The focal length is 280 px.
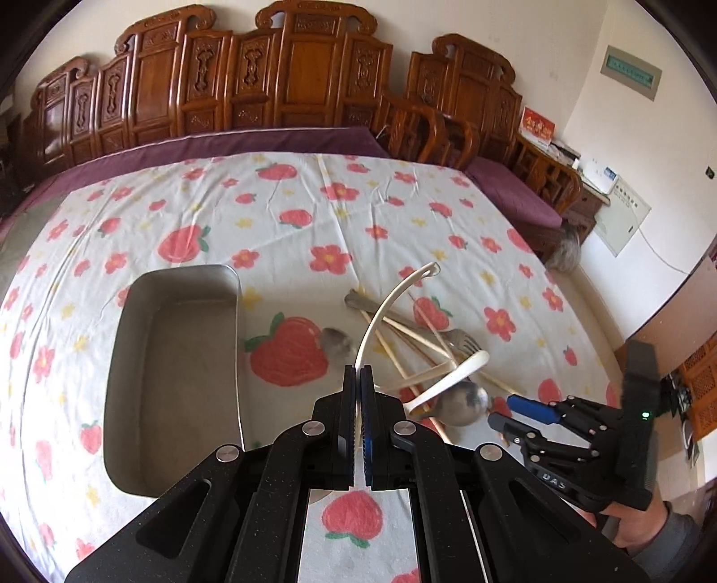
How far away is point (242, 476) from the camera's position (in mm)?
60

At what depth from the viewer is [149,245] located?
0.308 metres

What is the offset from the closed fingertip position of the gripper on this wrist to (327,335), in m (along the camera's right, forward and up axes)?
(-0.031, 0.151, 0.004)

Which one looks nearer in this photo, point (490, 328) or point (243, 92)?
point (490, 328)

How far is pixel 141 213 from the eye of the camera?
1.136ft

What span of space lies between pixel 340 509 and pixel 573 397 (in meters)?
0.247

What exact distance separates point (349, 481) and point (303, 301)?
9.86 inches

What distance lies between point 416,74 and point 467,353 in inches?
51.13

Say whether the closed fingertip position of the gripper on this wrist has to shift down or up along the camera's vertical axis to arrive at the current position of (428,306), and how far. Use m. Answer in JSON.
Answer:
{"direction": "up", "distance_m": 0.033}

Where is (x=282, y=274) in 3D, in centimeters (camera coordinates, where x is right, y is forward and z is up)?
(-9.0, 32.0, 3.7)

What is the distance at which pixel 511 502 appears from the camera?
0.045m

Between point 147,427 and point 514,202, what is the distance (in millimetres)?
1147

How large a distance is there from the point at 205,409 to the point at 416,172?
0.622m

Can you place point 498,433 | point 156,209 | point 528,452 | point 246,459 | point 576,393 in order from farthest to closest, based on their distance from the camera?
point 156,209
point 576,393
point 498,433
point 528,452
point 246,459

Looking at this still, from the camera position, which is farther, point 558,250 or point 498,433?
point 558,250

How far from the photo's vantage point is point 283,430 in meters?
0.214

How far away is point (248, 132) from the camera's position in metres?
0.879

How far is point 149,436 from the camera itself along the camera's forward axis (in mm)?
175

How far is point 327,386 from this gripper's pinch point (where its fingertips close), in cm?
12.8

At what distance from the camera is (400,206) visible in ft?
1.547

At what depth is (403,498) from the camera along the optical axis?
0.193 metres

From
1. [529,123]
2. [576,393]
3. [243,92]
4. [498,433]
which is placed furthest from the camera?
[529,123]

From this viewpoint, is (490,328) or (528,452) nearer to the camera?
(528,452)

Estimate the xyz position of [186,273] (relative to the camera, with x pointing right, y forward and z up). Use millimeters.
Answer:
(-173, 237, 32)

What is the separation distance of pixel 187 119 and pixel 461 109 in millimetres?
1294

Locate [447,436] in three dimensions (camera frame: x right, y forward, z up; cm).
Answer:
(8.6, 23.3, -12.6)

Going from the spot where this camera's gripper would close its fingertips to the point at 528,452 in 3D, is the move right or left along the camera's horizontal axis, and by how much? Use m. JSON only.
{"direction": "right", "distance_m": 0.133}
